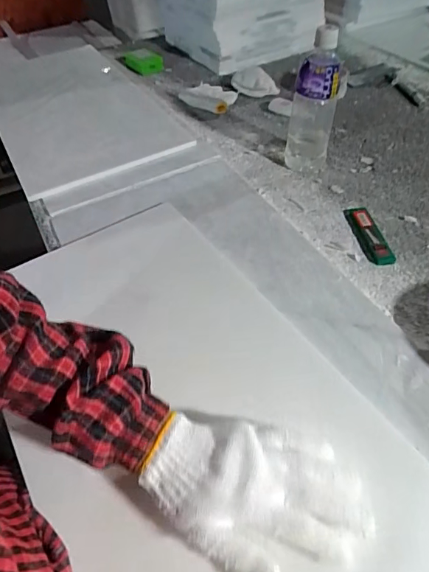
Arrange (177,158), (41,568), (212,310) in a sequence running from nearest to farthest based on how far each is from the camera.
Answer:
(41,568)
(212,310)
(177,158)

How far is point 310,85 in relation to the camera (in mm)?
593

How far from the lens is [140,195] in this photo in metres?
0.669

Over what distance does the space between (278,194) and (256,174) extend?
5.8cm

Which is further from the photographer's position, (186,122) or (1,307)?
(186,122)

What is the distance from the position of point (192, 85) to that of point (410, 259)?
59.2 centimetres

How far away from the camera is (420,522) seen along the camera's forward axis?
334 millimetres

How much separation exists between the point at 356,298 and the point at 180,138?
45.0 centimetres

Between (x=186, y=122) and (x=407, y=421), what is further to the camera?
(x=186, y=122)

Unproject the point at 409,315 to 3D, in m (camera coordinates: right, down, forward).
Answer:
(0.228, 0.034, 0.492)

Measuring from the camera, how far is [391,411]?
1.343ft

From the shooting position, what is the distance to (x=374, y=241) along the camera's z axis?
1.859 ft

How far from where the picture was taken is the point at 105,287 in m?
0.568

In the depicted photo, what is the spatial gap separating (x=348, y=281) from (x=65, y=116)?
661 mm

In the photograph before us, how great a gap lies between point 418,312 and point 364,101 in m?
0.528

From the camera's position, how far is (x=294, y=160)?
686 millimetres

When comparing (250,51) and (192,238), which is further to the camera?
(250,51)

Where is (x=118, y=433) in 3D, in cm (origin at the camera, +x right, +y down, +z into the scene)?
(-7.2, 11.0, 31.6)

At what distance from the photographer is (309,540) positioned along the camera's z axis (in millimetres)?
310

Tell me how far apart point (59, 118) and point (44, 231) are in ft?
1.098

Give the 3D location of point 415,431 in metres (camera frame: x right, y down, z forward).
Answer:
(0.189, 0.137, 0.394)

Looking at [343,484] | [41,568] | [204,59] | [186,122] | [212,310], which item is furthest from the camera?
[204,59]

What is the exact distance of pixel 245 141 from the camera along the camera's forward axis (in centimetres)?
75.1
